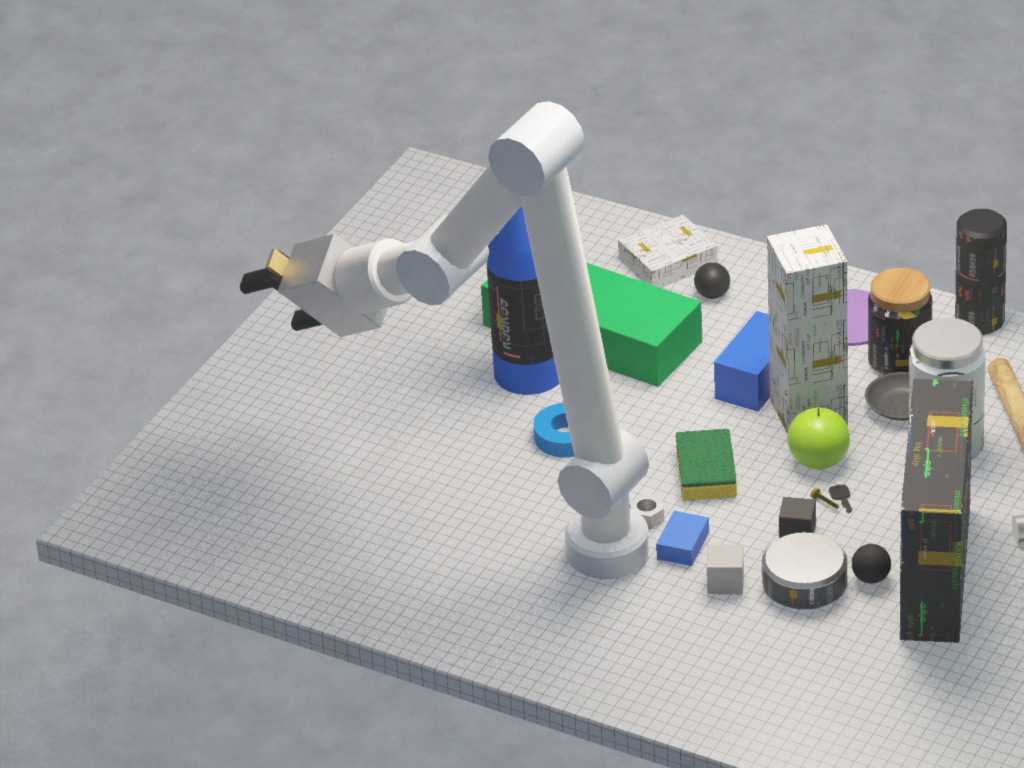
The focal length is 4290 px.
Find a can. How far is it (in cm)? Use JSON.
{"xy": [804, 571], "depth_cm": 423.6}
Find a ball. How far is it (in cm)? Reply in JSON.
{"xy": [712, 280], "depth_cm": 463.0}
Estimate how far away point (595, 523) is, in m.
4.272
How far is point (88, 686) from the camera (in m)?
5.474
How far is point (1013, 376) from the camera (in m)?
4.484
